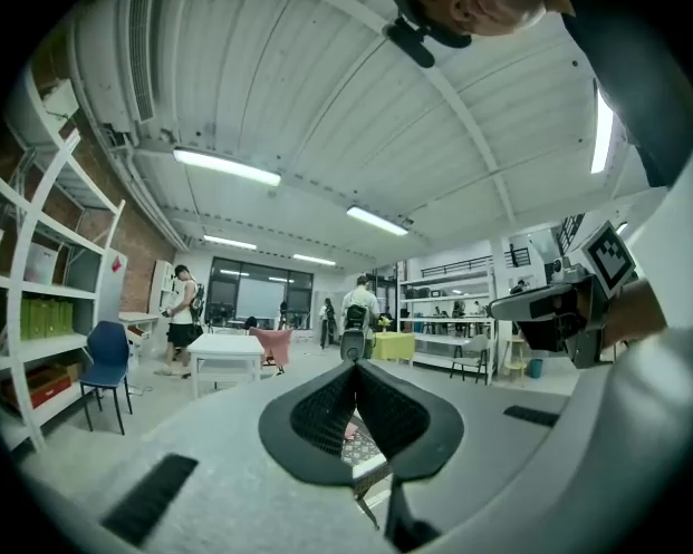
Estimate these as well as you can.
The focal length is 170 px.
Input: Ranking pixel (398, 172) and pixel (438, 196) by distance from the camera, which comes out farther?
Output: pixel (438, 196)
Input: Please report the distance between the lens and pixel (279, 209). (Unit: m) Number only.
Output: 2.83
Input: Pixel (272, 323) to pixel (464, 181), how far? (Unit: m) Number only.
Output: 6.09
